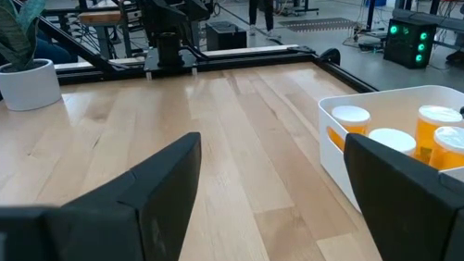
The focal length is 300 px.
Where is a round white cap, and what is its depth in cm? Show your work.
Pixel: (351, 115)
Endpoints: (332, 116), (369, 116)
Apparent span = 369 - 332 = 37 px
Physical span ~ 4.3 cm
Distance from the camera = focal length * physical span / apparent span = 300 * 4.3 / 37 = 34.9 cm
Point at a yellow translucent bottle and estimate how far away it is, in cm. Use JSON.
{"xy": [460, 145], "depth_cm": 29.5}
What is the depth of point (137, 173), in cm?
7.3
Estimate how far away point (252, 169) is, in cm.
38.4
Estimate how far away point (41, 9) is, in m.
0.54
